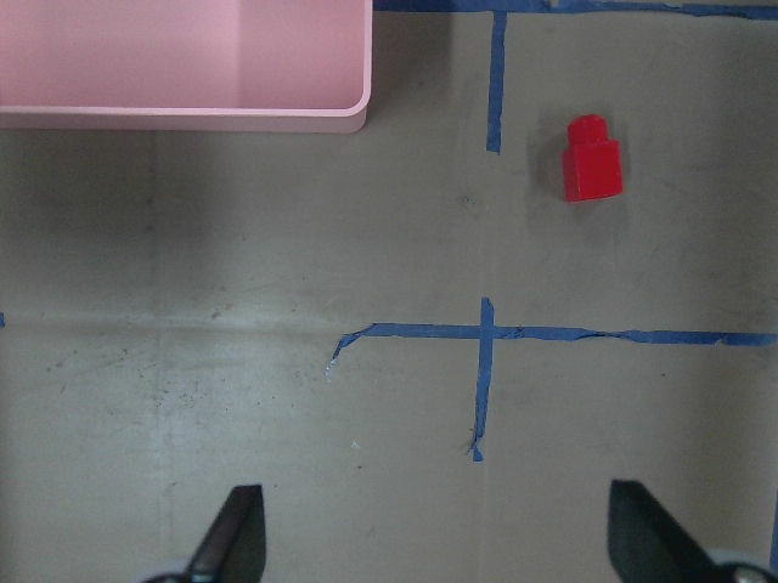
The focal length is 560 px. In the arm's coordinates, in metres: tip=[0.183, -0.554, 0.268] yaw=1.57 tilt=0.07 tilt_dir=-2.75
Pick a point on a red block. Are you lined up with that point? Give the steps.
Red block: pixel (592, 158)
Where the gripper would land: (417, 356)
Offset right in the image ≈ 0.121 m
Offset up in the image ≈ 0.141 m
Image right, in the arm's axes = (cos(yaw), sin(yaw)) = (cos(1.57), sin(1.57)) = (0.001, 1.000)
Image up, in the arm's axes = (-sin(yaw), cos(yaw)) = (-1.000, 0.001)
Move = offset right * image right + offset up * image up = 0.121 * (0.001, 1.000) + 0.141 * (-1.000, 0.001) = (-0.141, 0.121) m
New position = tip + move = (0.183, -0.554) + (-0.141, 0.121) = (0.042, -0.433) m
Length of the move = sqrt((-0.141)^2 + 0.121^2) = 0.186 m
Lined up (within 0.02 m)? 0.186 >= 0.02, so no
